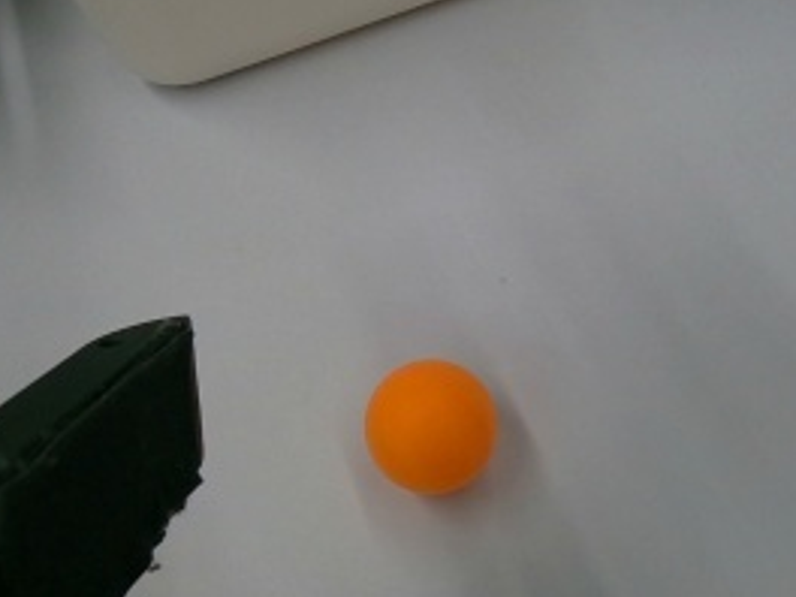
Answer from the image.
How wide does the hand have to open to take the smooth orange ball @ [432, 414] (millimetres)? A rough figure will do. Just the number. 38
